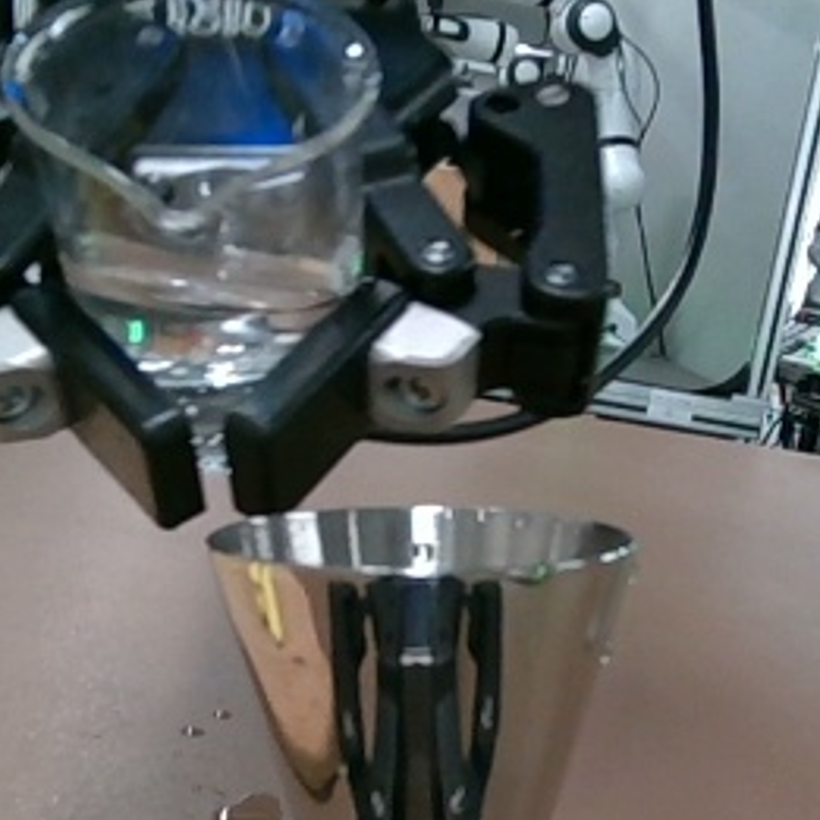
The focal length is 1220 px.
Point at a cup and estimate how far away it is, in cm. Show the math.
Location: (190, 108)
Opposite edges: (54, 228), (366, 119)
Apparent span = √((366 − 54)² + (228 − 119)²) = 330 px
Physical span ≈ 5.1 cm
Depth = focal length × physical span / apparent span = 1220 × 5.1 / 330 = 18.9 cm
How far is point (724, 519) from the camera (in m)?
0.989
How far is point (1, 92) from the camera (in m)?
0.184
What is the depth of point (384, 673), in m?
0.116
